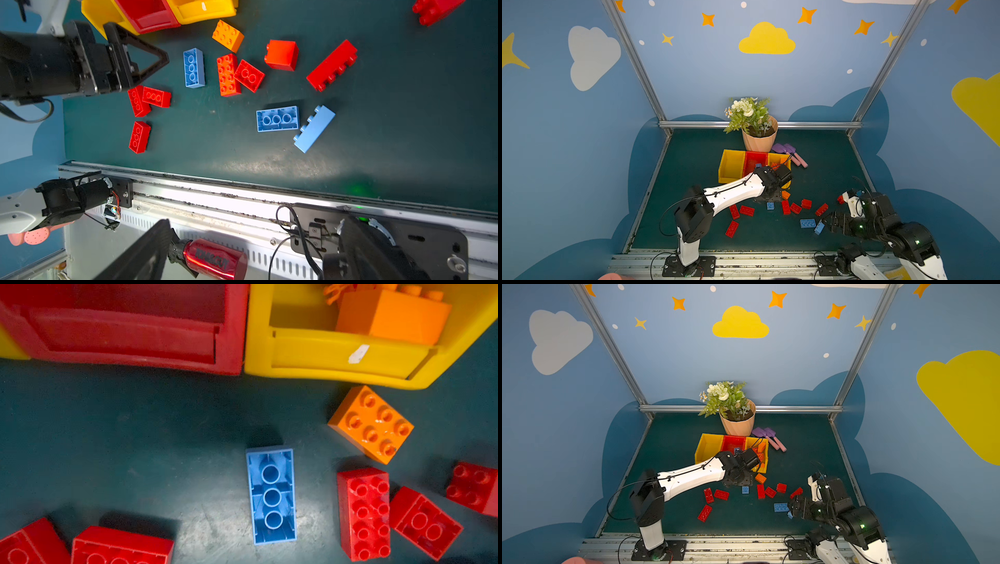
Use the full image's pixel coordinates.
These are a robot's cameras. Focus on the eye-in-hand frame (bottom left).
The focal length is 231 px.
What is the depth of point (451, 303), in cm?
12.0
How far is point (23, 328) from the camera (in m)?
0.116
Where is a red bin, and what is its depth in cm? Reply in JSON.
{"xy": [128, 341], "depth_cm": 12.6}
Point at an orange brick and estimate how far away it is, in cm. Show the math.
Position in the image: (370, 422)
Edges: (342, 401), (400, 447)
Span in the image = √((400 − 342)² + (447 − 401)²) = 74 px
True span ≈ 5.3 cm
Depth = focal length × true span ÷ span in the image = 231 × 5.3 ÷ 74 = 16.5 cm
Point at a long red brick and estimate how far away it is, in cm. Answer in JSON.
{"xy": [365, 513], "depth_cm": 17.4}
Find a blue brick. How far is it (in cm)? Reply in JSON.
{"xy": [271, 496], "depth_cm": 17.2}
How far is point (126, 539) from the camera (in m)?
0.172
